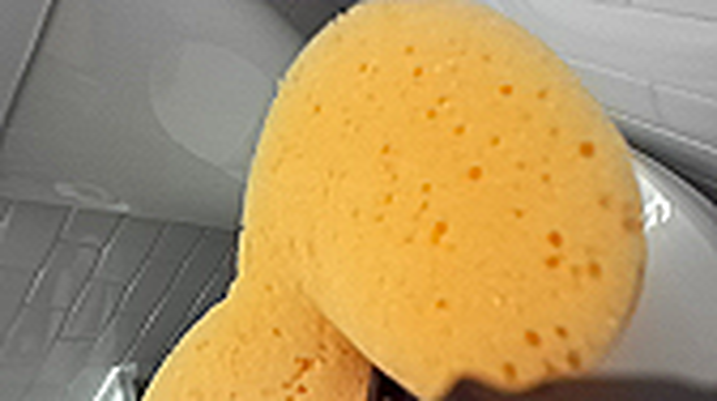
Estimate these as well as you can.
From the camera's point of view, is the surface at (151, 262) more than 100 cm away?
no
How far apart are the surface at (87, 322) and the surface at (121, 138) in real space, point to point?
51.2 cm
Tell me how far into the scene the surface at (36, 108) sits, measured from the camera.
41.5 cm
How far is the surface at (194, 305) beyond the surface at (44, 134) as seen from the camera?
45.5 cm
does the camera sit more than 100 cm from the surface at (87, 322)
no
